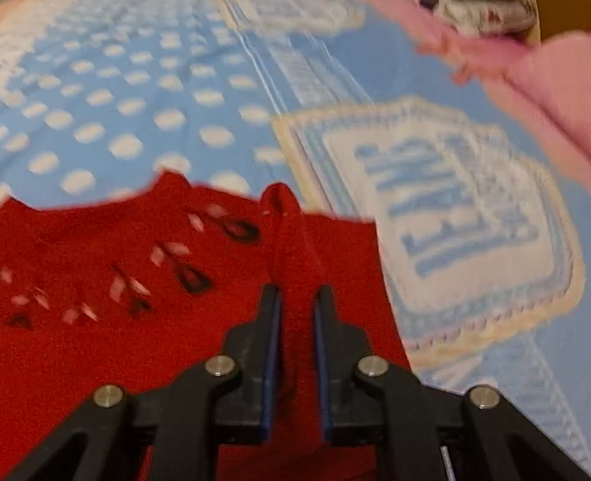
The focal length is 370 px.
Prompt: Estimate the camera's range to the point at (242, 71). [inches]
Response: The depth is 16.4 inches.

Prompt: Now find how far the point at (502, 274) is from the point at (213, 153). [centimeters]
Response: I get 27.4 centimeters.

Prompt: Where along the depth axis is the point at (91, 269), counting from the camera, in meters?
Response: Looks like 0.217 meters.

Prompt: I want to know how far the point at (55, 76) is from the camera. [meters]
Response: Estimated at 0.376 meters.

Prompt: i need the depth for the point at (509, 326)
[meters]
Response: I'd say 0.238 meters.

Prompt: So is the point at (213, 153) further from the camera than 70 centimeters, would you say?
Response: No.

